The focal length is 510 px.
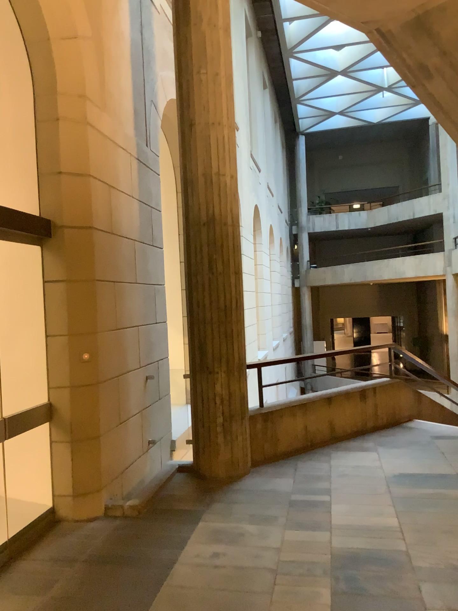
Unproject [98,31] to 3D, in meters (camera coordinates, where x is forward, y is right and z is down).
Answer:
(3.91, -1.00, -2.06)

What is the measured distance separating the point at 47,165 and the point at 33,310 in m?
1.11

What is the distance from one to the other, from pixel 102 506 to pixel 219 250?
2.22 metres

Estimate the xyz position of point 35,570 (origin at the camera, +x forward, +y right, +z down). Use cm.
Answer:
(296, -112, 159)

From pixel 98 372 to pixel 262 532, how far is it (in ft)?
5.28

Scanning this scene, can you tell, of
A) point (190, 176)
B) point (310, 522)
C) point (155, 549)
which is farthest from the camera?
point (190, 176)

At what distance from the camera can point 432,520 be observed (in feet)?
11.2

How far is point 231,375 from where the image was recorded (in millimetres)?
4418

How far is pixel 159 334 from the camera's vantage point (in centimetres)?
488

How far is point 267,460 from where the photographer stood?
4828mm

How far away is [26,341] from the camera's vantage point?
12.7ft

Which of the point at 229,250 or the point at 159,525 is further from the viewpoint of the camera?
the point at 229,250

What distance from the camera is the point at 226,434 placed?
14.4 ft

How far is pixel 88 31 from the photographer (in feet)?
12.2

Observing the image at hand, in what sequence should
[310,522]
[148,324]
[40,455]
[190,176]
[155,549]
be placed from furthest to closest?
[148,324] > [190,176] > [40,455] > [310,522] > [155,549]

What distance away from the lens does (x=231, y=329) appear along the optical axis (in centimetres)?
443

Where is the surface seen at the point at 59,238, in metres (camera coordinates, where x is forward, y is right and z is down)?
(3.67, -1.22, -0.44)

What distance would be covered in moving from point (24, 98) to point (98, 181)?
2.75 ft

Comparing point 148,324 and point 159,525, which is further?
point 148,324

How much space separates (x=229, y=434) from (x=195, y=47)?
3.36 meters

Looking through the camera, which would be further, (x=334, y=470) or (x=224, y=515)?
(x=334, y=470)

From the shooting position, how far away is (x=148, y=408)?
183 inches

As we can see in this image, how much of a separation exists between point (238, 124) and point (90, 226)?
1.79 metres
